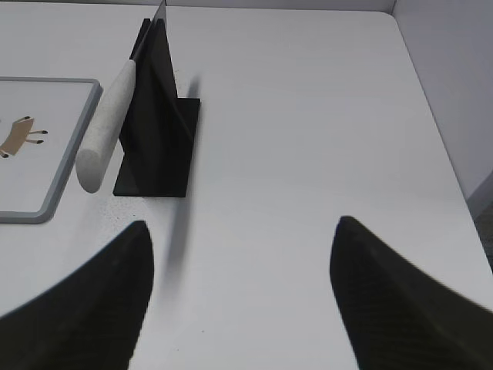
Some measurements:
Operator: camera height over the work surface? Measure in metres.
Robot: The lens's height over the work surface is 0.346 meters.
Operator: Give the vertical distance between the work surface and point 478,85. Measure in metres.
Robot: Measured up from the work surface, point 478,85 is at 0.086 meters.
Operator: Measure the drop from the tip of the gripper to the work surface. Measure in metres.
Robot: The fingertips are 0.234 meters off the work surface.
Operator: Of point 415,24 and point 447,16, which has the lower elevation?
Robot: Of point 415,24 and point 447,16, point 415,24 is lower.
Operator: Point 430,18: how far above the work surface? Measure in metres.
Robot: Measured up from the work surface, point 430,18 is at 0.066 meters.
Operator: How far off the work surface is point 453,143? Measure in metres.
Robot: Relative to the work surface, the height of point 453,143 is 0.017 meters.
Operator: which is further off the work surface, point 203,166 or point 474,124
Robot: The one that's higher is point 474,124.
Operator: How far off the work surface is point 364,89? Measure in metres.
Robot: Point 364,89 is 0.000 meters above the work surface.
